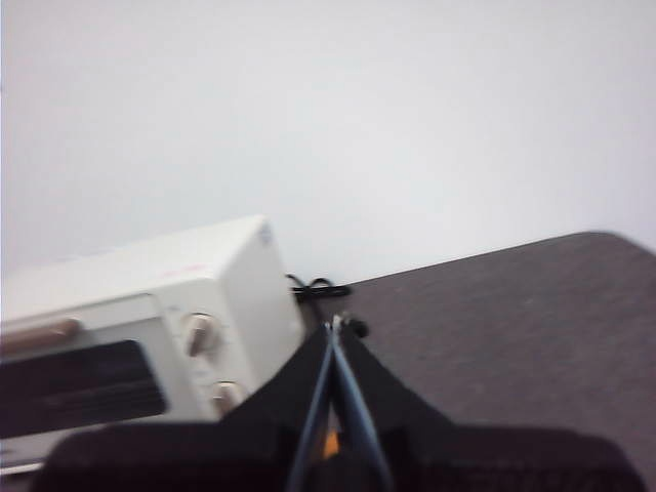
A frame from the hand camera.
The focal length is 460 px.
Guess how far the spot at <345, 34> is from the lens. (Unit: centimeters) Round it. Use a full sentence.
Measured from the camera, the spot at <345, 34> is 72 cm away.

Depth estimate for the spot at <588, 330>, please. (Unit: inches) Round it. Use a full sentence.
The spot at <588, 330> sits 21 in from the camera.

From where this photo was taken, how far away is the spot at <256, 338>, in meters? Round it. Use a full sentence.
Measured from the camera, the spot at <256, 338> is 0.47 m away.

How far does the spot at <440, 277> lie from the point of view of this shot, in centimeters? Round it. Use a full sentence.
The spot at <440, 277> is at a depth of 77 cm.

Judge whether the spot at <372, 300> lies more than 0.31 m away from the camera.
Yes

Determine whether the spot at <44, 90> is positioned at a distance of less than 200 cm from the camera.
Yes

